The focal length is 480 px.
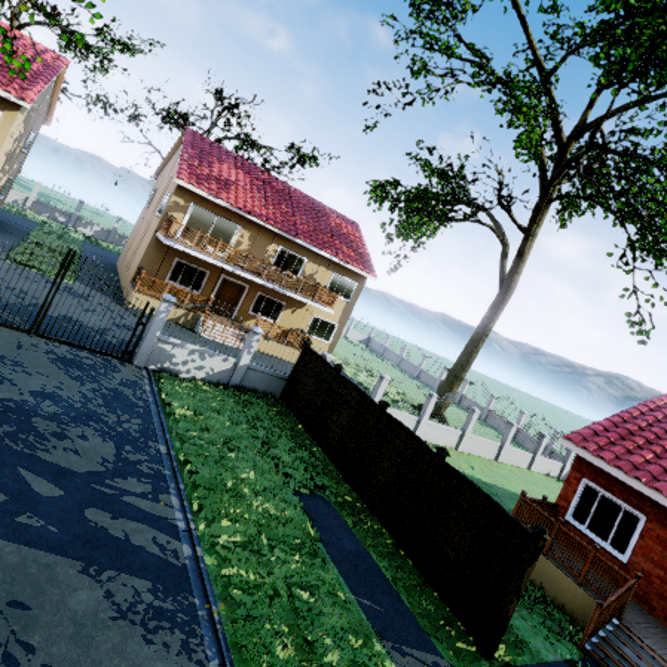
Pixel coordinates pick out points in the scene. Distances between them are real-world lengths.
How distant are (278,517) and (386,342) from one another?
42400 mm

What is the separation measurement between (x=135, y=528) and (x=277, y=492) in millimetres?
3782

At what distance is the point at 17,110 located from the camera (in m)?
21.0

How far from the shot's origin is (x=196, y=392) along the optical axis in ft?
53.0

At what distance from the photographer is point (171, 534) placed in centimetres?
926

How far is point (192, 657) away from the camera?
706 centimetres

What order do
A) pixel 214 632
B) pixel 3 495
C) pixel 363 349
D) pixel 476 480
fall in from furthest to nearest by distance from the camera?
pixel 363 349, pixel 476 480, pixel 3 495, pixel 214 632

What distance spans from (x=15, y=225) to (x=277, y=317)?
698 inches

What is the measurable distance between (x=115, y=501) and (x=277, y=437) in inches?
249

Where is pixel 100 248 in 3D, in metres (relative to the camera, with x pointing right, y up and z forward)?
(-17.66, 6.67, 36.88)

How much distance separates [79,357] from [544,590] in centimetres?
1474

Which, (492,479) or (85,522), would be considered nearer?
(85,522)

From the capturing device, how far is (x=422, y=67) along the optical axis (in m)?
29.0

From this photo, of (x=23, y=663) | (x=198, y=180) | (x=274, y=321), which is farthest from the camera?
(x=274, y=321)

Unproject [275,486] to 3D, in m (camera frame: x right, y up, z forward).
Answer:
(-1.38, -3.67, 12.33)

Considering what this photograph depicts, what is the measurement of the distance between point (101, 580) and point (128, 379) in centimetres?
833

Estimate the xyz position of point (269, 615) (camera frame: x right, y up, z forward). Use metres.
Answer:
(-0.99, -4.48, 8.32)

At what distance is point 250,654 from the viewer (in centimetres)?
749

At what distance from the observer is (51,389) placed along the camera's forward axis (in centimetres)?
1231

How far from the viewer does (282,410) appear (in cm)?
1829

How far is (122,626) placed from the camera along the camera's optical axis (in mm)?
7023

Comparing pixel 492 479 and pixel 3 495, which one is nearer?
pixel 3 495

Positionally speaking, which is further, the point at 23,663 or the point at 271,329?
the point at 271,329
